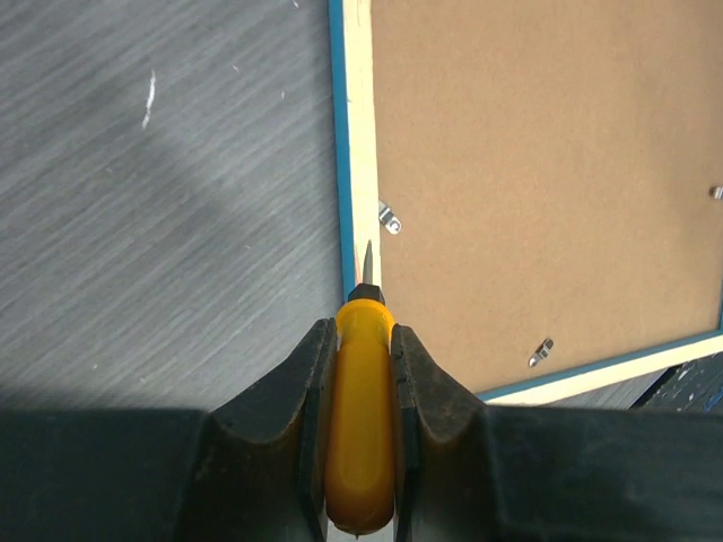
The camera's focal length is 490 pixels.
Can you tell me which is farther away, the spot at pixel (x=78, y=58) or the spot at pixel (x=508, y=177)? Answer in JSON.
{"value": "spot at pixel (x=508, y=177)"}
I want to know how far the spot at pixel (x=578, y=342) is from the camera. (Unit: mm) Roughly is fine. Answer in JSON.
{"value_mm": 350}
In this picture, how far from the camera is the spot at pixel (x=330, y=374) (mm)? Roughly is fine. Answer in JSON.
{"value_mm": 113}
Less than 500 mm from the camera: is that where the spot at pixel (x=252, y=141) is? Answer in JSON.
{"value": true}
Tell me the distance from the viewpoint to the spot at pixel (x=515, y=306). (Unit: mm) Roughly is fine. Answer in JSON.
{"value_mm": 320}
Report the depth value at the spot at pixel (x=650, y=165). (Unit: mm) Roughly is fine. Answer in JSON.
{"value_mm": 335}
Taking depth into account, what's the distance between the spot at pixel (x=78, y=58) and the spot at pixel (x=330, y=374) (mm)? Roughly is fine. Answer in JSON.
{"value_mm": 185}
